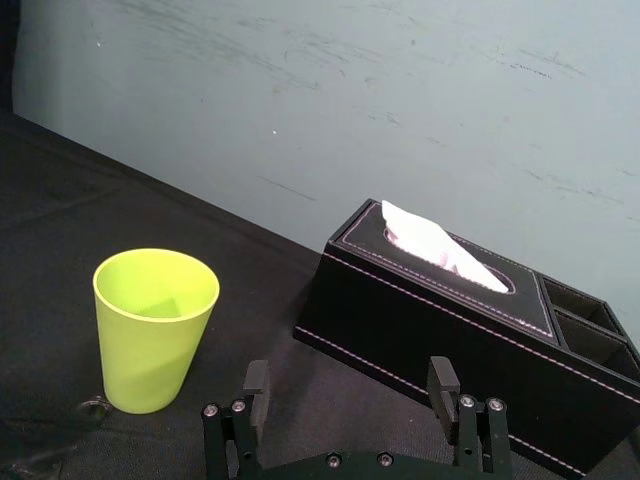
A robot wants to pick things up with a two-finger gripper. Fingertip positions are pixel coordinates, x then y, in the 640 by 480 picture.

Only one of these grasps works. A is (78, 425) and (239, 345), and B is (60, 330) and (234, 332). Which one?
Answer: B

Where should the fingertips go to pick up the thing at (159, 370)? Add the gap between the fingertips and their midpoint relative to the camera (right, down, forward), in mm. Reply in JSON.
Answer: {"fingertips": [[69, 318], [229, 327]], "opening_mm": 84, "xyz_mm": [-96, 44, 222]}

